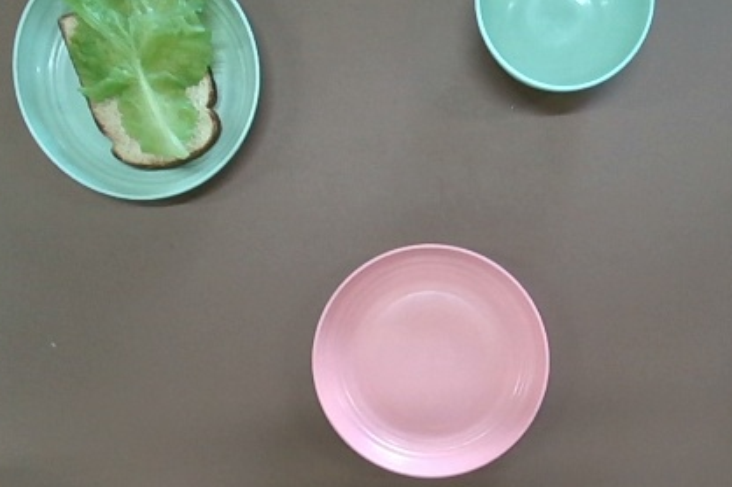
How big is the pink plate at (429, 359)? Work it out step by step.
Real span ≈ 19.9 cm
Edges: (312, 360), (550, 360)
Span in pixels = 550 - 312 = 238 px
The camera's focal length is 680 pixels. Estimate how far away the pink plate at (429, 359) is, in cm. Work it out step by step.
Depth = focal length * real span / span in pixels = 680 * 19.9 / 238 = 56.9 cm
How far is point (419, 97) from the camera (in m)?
0.564
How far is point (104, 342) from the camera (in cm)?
59.2
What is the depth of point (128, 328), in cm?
59.1
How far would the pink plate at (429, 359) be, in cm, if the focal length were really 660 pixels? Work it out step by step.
Depth = focal length * real span / span in pixels = 660 * 19.9 / 238 = 55.2 cm
